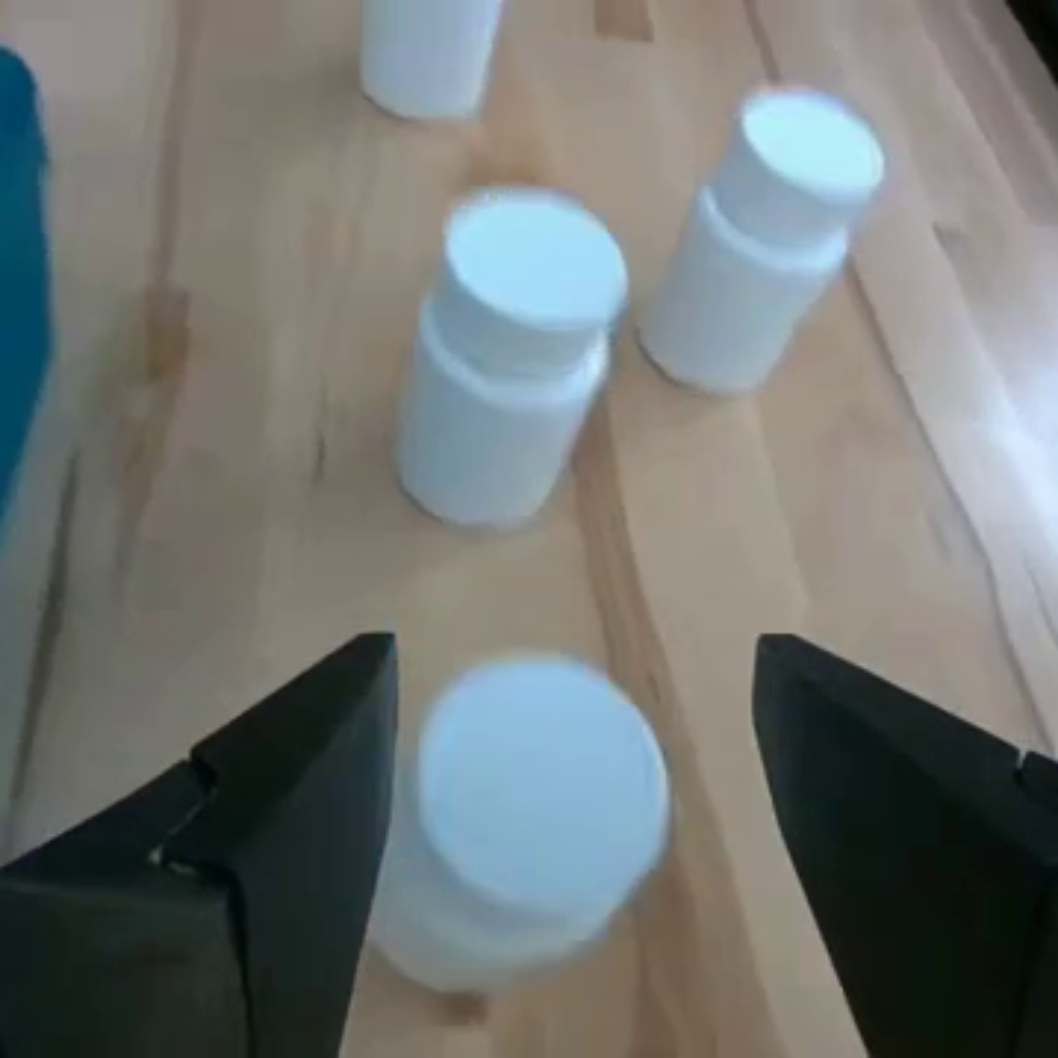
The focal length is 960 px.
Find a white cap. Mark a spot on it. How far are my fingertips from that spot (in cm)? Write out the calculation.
Where the fingertips would meet: at (597, 686), depth ≈ 10.9 cm
White cap: at (803, 160), depth ≈ 21.6 cm
Forward = object depth − fingertip depth = 21.6 − 10.9 = 10.7 cm
Right of the fingertips ≈ 5.7 cm
Down from the fingertips ≈ -10.1 cm
Straight-line distance = √(forward² + right² + down²) = √(10.7² + 5.7² + (-10.1)²) = 15.8 cm
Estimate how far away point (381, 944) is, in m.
0.170
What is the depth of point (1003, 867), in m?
0.063
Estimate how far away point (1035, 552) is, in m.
0.262
